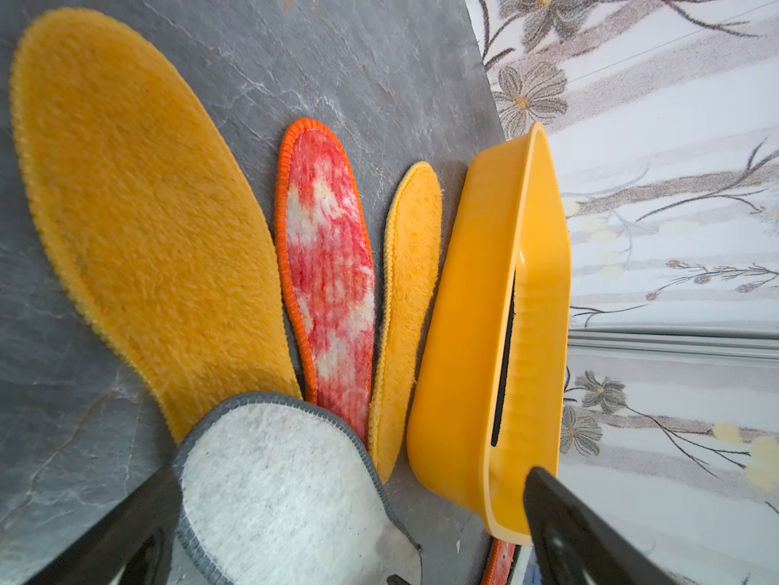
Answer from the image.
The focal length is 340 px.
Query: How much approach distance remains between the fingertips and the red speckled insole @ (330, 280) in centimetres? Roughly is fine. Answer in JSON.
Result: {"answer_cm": 11}
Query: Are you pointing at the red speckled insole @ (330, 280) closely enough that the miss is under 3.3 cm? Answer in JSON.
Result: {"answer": true}
